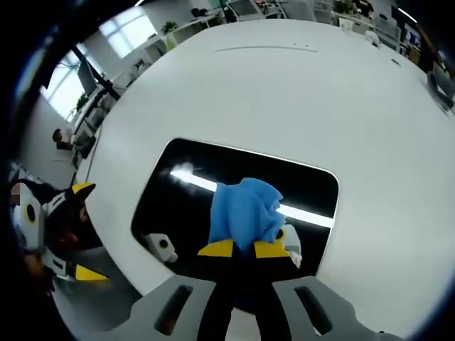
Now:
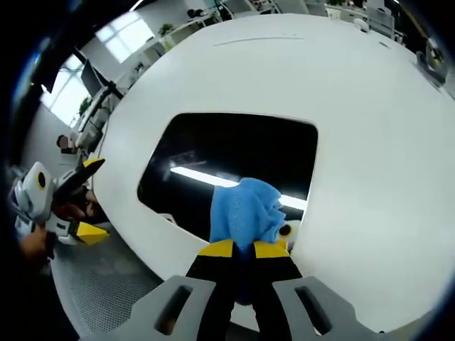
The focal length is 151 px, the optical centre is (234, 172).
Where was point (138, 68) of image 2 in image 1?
[139, 65]
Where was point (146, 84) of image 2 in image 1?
[143, 88]
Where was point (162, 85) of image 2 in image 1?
[159, 93]
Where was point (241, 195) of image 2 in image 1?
moved
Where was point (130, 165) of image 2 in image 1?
[122, 189]
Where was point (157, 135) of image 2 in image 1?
[151, 159]
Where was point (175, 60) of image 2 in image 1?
[174, 64]
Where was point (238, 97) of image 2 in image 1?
[246, 124]
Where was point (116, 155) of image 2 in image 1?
[108, 172]
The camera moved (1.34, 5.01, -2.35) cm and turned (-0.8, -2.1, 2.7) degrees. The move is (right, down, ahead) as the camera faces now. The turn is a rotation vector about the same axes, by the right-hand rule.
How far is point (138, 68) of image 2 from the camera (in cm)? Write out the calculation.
In image 1: (139, 65)
Lens distortion: too large to triangulate
Depth ≈ 275.7 cm
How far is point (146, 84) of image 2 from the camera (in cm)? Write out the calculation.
In image 1: (143, 88)
Lens distortion: too large to triangulate
Depth ≈ 43.0 cm
